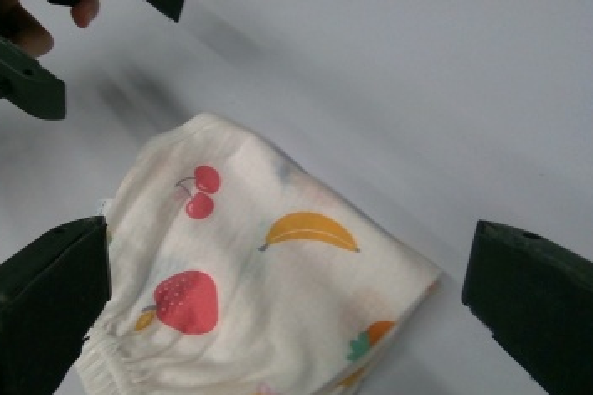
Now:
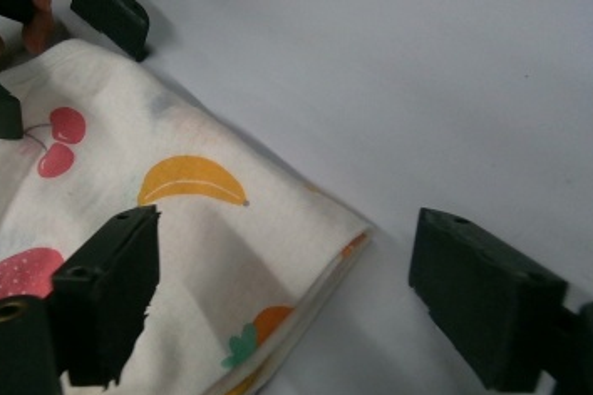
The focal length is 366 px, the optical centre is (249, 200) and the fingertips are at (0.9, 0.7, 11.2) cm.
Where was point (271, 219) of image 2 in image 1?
[377, 262]
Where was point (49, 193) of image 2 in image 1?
[200, 230]
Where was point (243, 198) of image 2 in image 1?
[355, 246]
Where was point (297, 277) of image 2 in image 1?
[398, 302]
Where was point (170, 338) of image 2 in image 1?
[303, 340]
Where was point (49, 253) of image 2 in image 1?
[199, 275]
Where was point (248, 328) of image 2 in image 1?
[362, 335]
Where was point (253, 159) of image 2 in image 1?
[361, 220]
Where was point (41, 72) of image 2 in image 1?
[186, 137]
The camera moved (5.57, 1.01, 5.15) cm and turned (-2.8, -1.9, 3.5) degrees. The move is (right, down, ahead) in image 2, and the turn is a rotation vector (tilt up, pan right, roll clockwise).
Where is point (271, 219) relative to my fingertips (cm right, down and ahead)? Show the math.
Same point in image 1: (377, 262)
Lens distortion: small
With the camera's turn undone = (377, 262) rotated by (2.8, 1.9, -3.5) degrees = (393, 236)
Parallax in x = 393 − 271 = 122 px
Pixels from centre = 393 − 249 = 144 px
Depth = (focal length × move right − pixels from centre × move ahead) ÷ parallax = (366 × 5.57 − 144 × 5.15) ÷ 122 = (2038.62 − 741.6) ÷ 122 = 1297.02 ÷ 122 = 10.6 cm
Right of the camera = (x − centre x) × depth ÷ focal length = (271 − 249) × 10.6 ÷ 366 = 0.6 cm
Down from the camera = (y − centre y) × depth ÷ focal length = (219 − 200) × 10.6 ÷ 366 = 0.6 cm
Offset = (right, down, depth) − fingertips = (0.6, 0.6, 10.6) − (0.9, 0.7, 11.2) = (-0.3, -0.1, -0.6) cm
Between the fingers? yes
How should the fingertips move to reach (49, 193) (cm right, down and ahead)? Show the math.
Same point in image 1: (200, 230)
Lens distortion: small
With the camera's turn undone = (200, 230) rotated by (2.8, 1.9, -3.5) degrees = (214, 215)
Parallax in x = 214 − 49 = 165 px
Pixels from centre = 214 − 249 = -35 px
Depth = (focal length × move right − pixels from centre × move ahead) ÷ parallax = (366 × 5.57 − (-35) × 5.15) ÷ 165 = (2038.62 − (-180.25)) ÷ 165 = 2218.87 ÷ 165 = 13.4 cm
Right of the camera = (x − centre x) × depth ÷ focal length = (49 − 249) × 13.4 ÷ 366 = -7.3 cm
Down from the camera = (y − centre y) × depth ÷ focal length = (193 − 200) × 13.4 ÷ 366 = -0.3 cm
Offset = (right, down, depth) − fingertips = (-7.3, -0.3, 13.4) − (0.9, 0.7, 11.2) = (-8.2, -1.0, 2.2) cm
Between the fingers? no
